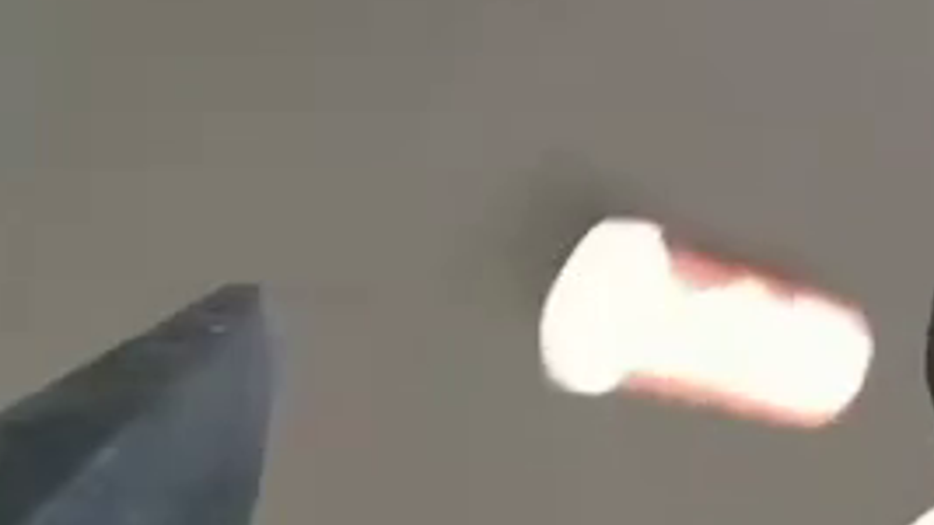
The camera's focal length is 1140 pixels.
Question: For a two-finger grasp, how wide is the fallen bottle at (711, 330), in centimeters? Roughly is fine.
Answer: 3 centimeters

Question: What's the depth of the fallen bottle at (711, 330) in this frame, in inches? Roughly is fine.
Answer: 9 inches

